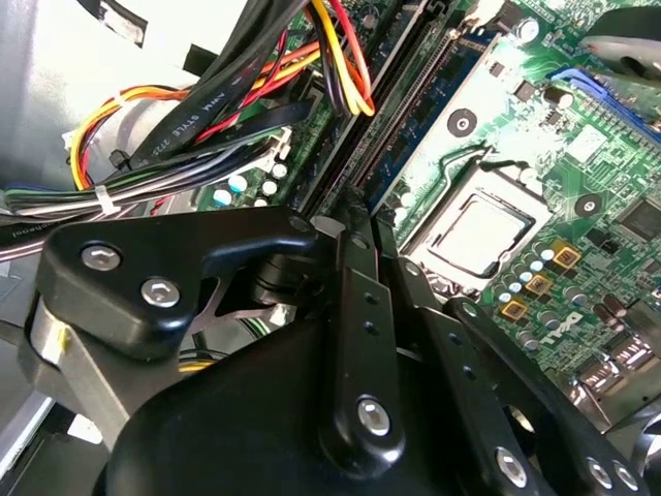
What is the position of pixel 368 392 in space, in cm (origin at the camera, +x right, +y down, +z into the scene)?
(0.7, 2.4, 6.7)

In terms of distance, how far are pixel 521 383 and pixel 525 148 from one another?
0.363 feet

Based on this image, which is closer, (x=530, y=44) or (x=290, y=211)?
(x=290, y=211)

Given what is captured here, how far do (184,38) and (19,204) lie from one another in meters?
0.062

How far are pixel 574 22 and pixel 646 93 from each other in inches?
1.69

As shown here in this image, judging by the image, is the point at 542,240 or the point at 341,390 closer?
the point at 341,390

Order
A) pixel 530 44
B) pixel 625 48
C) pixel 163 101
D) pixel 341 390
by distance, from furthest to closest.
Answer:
1. pixel 163 101
2. pixel 530 44
3. pixel 625 48
4. pixel 341 390

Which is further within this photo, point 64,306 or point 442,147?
point 442,147

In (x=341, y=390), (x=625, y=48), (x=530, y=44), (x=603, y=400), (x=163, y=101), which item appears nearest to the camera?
(x=341, y=390)

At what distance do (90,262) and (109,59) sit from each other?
0.139 m

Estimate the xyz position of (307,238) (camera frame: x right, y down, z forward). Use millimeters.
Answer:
(-6, -2, 111)

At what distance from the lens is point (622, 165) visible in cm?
17.6

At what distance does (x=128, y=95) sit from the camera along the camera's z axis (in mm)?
150

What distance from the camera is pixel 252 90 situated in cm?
11.1

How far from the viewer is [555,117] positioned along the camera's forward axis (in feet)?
0.537

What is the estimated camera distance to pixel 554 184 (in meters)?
0.179

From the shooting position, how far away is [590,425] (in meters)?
0.090

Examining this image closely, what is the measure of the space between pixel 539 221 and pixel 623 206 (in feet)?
0.133

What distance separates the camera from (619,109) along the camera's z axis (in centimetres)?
15.4

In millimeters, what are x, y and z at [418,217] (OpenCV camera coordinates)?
(41, -13, 186)

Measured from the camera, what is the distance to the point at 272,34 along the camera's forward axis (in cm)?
8.9

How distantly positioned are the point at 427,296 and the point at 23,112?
0.623 ft

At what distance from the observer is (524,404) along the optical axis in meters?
0.095
